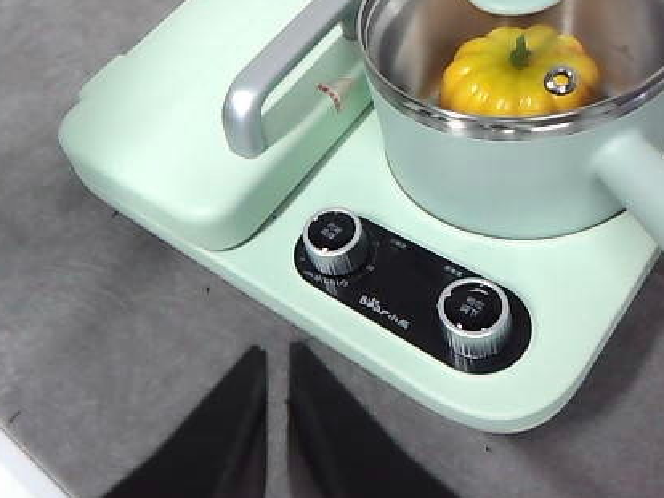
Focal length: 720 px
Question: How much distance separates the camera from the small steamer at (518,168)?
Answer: 34.0 centimetres

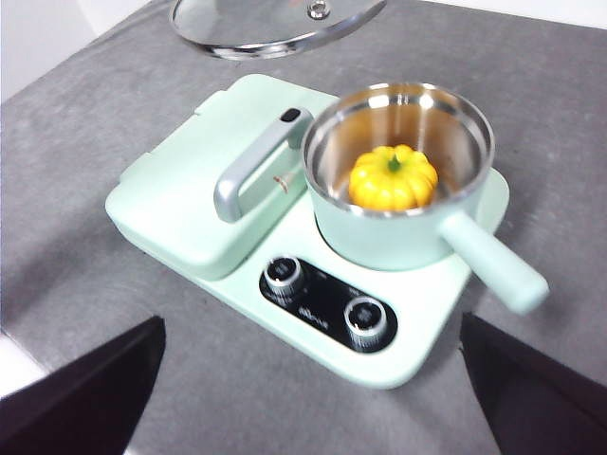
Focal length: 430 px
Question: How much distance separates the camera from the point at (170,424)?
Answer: 38.5 centimetres

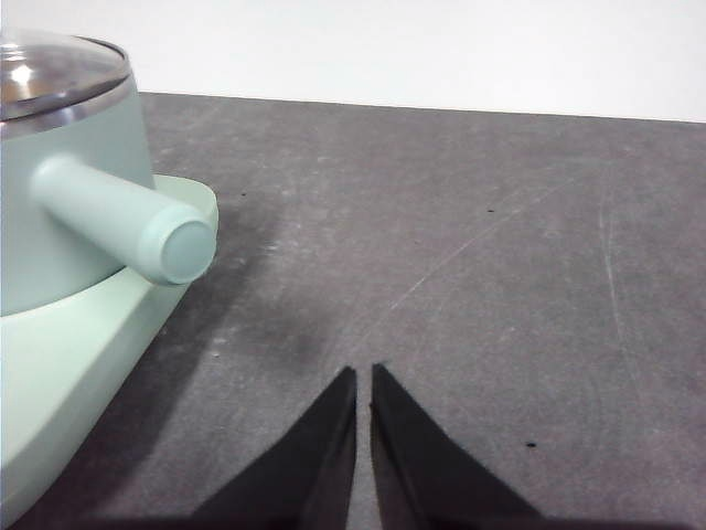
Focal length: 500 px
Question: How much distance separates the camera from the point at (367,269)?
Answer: 36.1 centimetres

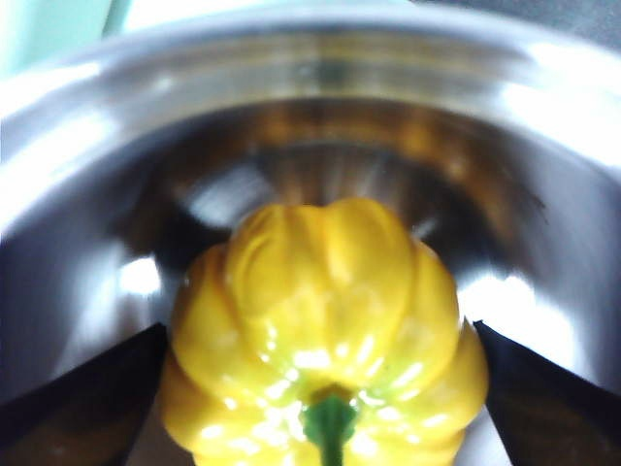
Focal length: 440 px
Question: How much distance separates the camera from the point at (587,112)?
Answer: 13.8 centimetres

